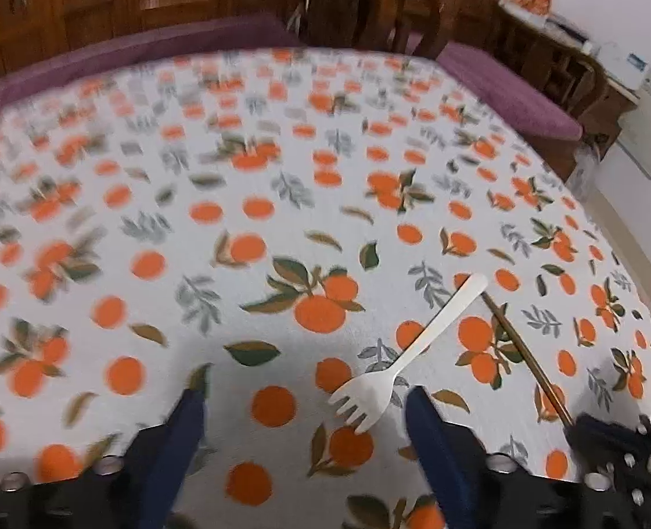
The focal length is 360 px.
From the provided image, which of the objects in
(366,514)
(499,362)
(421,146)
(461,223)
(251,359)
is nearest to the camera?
(366,514)

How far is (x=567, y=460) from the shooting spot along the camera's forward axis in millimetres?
162

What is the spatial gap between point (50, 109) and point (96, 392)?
14.10 inches

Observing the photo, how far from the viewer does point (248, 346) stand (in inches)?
6.98

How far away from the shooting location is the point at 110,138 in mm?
268

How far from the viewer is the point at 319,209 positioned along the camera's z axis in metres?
0.246

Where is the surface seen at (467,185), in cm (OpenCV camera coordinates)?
(12.8, -7.3, 30.0)

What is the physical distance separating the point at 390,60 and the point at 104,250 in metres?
0.477

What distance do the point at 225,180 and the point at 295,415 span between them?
17.2 cm

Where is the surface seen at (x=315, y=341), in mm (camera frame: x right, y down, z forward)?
(-5, 41, 186)

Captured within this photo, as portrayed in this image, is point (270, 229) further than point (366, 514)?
Yes

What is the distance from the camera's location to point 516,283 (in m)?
0.240

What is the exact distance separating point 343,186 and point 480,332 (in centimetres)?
14.3

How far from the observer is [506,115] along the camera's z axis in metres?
0.707

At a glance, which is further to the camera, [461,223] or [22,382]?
[461,223]

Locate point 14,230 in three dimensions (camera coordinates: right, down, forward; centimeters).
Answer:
(-23.3, -3.4, 19.3)

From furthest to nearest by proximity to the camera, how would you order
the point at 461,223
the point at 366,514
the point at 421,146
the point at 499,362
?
the point at 421,146
the point at 461,223
the point at 499,362
the point at 366,514

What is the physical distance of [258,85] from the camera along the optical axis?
353 millimetres

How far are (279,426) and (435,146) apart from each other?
29.4 centimetres

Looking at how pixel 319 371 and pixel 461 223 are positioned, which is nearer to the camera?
pixel 319 371

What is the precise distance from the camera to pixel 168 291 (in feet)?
0.618

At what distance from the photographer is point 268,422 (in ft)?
0.511

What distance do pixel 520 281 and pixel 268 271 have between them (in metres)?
0.184
